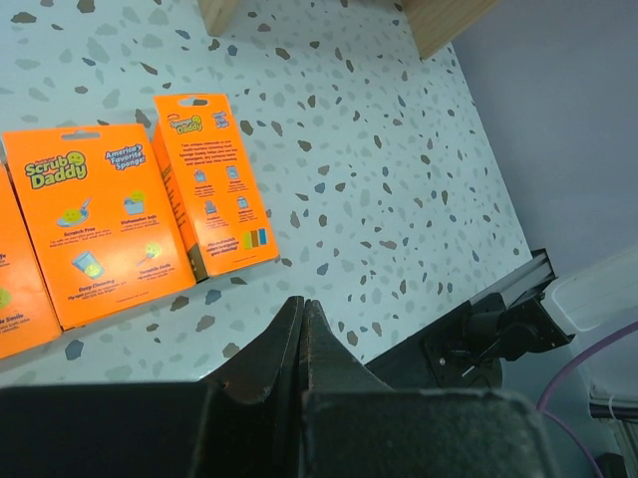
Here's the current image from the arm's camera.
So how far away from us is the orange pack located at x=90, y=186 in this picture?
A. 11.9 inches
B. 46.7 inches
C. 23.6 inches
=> A
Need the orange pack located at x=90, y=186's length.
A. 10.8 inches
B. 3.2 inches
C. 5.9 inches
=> C
